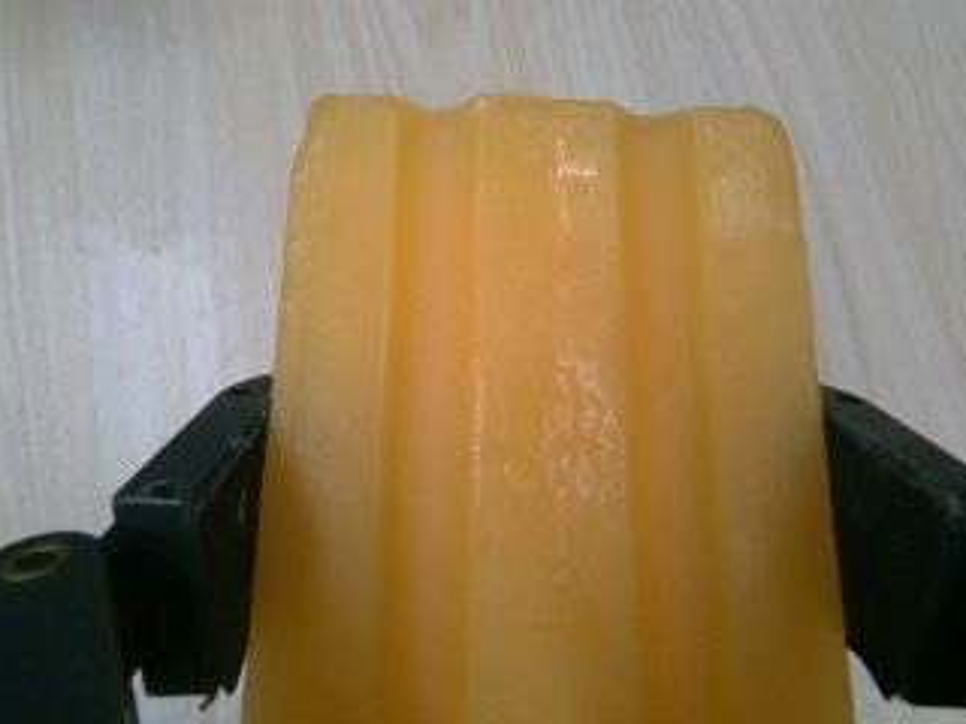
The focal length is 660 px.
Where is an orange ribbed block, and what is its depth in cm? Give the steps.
Position in the image: (544, 535)
Endpoints: (273, 410), (819, 410)
Span in pixels = 819 - 273 = 546 px
Physical span ≈ 6.8 cm
Distance = focal length × physical span / span in pixels = 660 × 6.8 / 546 = 8.2 cm
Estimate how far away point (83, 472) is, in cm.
21.2
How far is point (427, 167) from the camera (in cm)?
8.7
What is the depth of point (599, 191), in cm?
8.4
